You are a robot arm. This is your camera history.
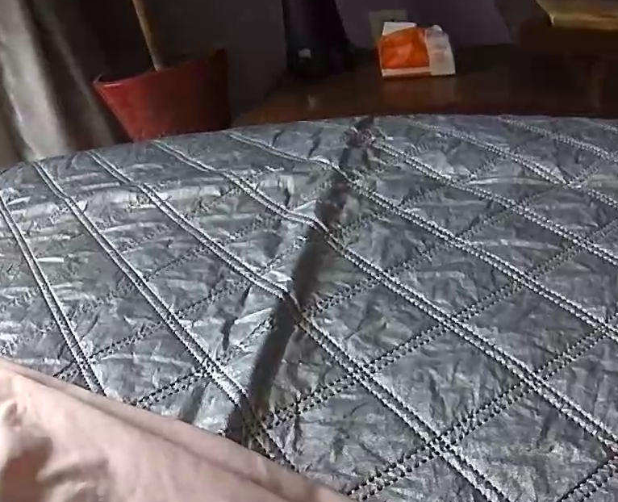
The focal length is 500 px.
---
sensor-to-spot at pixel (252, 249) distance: 26.9 centimeters.
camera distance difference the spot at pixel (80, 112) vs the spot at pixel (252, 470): 88.4 centimeters.
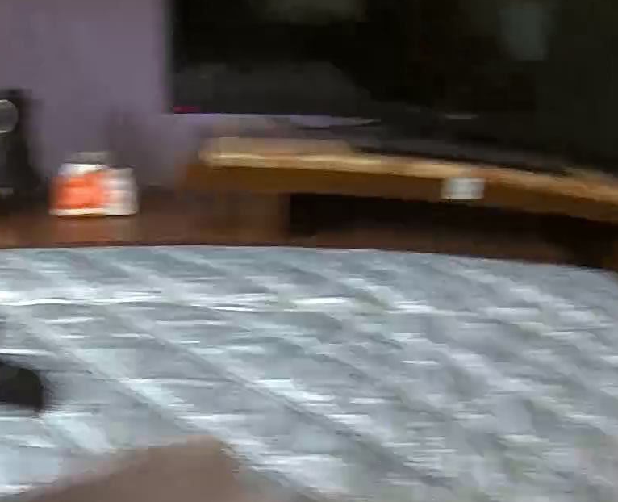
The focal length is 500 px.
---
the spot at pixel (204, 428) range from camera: 21.7 centimeters.
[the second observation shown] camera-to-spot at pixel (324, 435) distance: 22.1 centimeters.
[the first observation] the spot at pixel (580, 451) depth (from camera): 14.6 centimeters.
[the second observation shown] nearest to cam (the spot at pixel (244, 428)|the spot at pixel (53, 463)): The spot at pixel (53, 463).
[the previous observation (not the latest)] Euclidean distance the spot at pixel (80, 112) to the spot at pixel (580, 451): 111.6 centimeters.
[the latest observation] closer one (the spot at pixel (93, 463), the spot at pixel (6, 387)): The spot at pixel (6, 387).
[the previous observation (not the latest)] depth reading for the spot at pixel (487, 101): 75.0 centimeters.
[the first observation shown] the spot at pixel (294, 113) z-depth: 83.3 centimeters.
